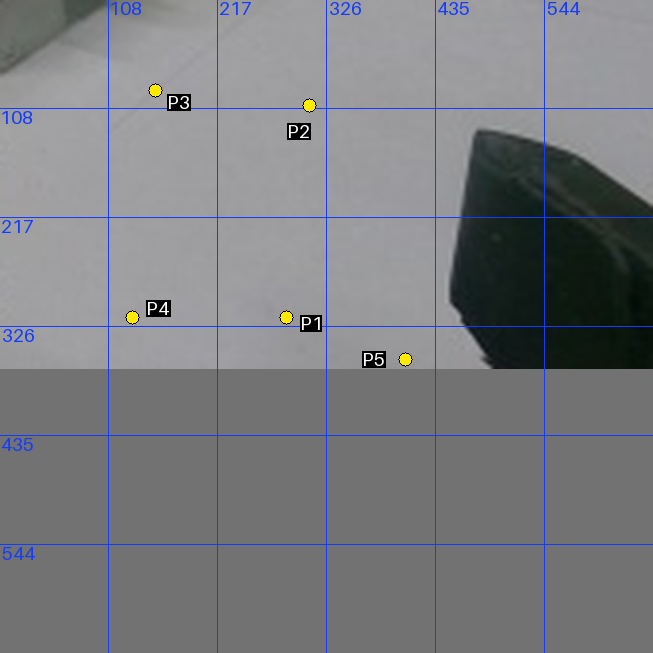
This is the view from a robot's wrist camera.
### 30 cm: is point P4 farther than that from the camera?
no

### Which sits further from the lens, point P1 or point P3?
I think point P3.

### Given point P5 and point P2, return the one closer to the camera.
I'd say point P5.

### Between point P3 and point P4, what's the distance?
It comes to 9.5 cm.

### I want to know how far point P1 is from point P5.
approx 2.7 cm

